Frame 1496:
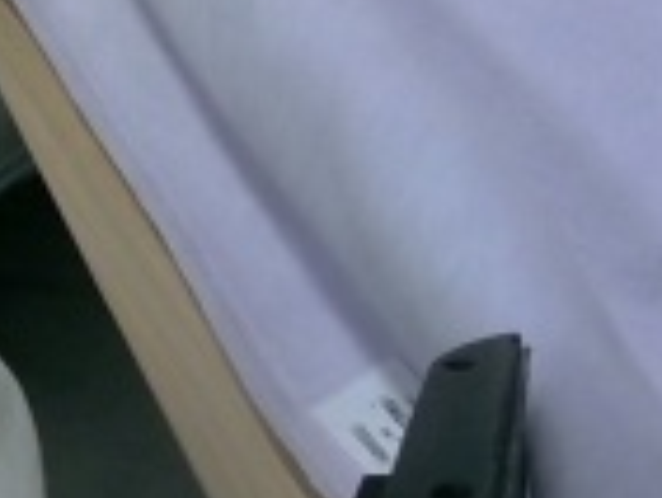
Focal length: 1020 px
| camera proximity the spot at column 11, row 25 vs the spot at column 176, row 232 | spot at column 176, row 232 |
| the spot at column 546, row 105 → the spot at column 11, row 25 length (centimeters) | 18 |
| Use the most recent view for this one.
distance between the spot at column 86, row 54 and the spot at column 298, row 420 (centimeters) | 15 |
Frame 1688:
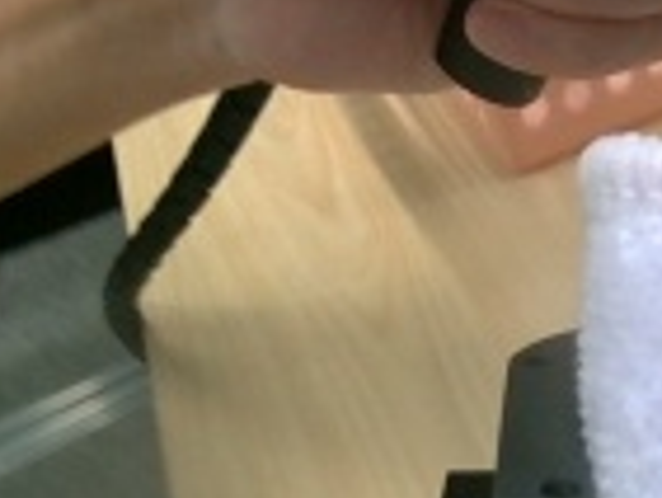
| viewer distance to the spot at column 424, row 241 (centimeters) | 34 |
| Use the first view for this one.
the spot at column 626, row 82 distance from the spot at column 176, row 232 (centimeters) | 10 |
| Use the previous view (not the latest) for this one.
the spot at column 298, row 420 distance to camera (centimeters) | 19 |
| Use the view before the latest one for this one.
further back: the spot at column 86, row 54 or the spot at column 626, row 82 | spot at column 86, row 54 |
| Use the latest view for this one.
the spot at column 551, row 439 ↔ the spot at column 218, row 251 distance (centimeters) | 30 |
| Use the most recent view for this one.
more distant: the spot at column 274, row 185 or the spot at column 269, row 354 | spot at column 274, row 185 |
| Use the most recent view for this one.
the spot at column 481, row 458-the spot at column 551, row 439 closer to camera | spot at column 551, row 439 |
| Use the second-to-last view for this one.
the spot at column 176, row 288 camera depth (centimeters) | 23 |
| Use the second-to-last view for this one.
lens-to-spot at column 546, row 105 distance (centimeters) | 21 |
